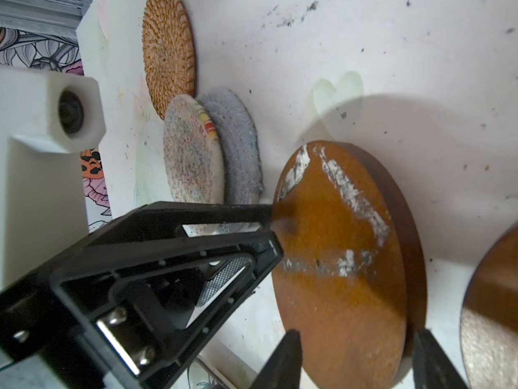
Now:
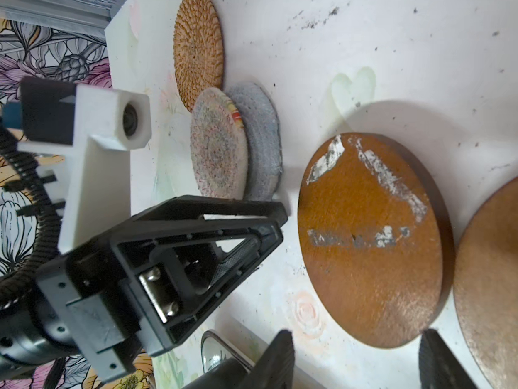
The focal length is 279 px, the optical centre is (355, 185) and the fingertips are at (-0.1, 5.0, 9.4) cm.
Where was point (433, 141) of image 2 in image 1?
[432, 160]
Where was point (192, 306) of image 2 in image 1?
[173, 349]
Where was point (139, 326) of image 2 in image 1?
[102, 383]
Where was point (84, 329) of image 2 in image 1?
out of view
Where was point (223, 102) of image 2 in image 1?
[195, 111]
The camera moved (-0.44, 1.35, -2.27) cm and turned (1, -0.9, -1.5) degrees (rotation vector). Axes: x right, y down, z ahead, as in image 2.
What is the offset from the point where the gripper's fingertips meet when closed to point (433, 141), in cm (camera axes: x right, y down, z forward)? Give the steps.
Match in image 1: (432, 160)
Lens distortion: small
Corrected for the turn = (432, 160) rotated by (-1, 0.9, 1.5) degrees = (437, 167)
Shift in y = 167 - 141 = 26 px
Pixels from centre = 167 - 185 = -18 px
Depth = (focal length * move down - pixels from centre * move ahead) / shift = (279 * 1.35 - (-18) * (-2.27)) / 26 = (376.65 - 40.86) / 26 = 335.79 / 26 = 12.9 cm
Right of the camera = (x - centre x) * depth / focal length = (433 - 355) * 12.9 / 279 = 3.6 cm
Down from the camera = (y - centre y) * depth / focal length = (141 - 185) * 12.9 / 279 = -2.0 cm
Offset = (right, down, depth) - fingertips = (3.6, -2.0, 12.9) - (-0.1, 5.0, 9.4) = (3.7, -7.0, 3.5) cm
Between the fingers? no
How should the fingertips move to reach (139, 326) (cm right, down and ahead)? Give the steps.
Match in image 1: (102, 383)
Lens distortion: small
Corrected for the turn = (102, 383) rotated by (-1, 0.9, 1.5) degrees = (102, 381)
Shift in y = 381 - 326 = 55 px
Pixels from centre = 381 - 185 = 196 px
Depth = (focal length * move down - pixels from centre * move ahead) / shift = (279 * 1.35 - 196 * (-2.27)) / 55 = (376.65 - (-444.92)) / 55 = 821.57 / 55 = 14.9 cm
Right of the camera ~ -11.6 cm
Down from the camera ~ 7.0 cm
Offset = (right, down, depth) - fingertips = (-11.6, 7.0, 14.9) - (-0.1, 5.0, 9.4) = (-11.5, 2.0, 5.5) cm
Between the fingers? no
